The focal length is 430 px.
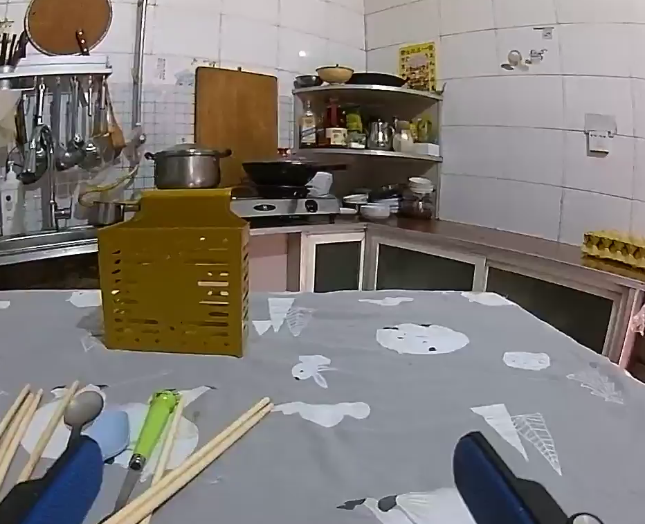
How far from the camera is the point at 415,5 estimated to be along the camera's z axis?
204.9 cm

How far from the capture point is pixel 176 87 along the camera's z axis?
1698 millimetres

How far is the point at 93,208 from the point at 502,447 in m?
1.630

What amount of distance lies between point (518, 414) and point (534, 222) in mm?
1655

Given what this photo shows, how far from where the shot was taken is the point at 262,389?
1.157ft

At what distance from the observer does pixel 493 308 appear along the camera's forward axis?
0.624m

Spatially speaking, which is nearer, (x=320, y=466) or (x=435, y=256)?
(x=320, y=466)

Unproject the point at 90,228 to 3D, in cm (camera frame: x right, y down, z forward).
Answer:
(-82.2, -13.7, 136.4)

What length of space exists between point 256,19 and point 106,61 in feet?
2.636

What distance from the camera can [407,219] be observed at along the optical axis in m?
1.959

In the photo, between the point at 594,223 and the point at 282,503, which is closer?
the point at 282,503

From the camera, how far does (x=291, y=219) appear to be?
5.231 ft

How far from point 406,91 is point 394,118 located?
0.192 meters

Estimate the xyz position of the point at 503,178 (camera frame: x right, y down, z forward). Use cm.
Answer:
(84.5, -40.2, 184.0)

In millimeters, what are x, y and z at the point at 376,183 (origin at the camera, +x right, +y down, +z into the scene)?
(305, -440, 2340)

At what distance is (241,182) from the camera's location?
1.904 m

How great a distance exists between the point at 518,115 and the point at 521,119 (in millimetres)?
25

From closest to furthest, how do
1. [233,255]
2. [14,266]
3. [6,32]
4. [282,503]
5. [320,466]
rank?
[282,503], [320,466], [233,255], [14,266], [6,32]

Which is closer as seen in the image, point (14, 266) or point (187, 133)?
point (14, 266)

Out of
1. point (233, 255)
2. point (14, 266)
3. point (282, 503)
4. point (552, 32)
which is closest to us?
point (282, 503)

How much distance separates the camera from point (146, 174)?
166.2 centimetres

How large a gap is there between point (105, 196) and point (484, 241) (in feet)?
4.709

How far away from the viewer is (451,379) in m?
0.388
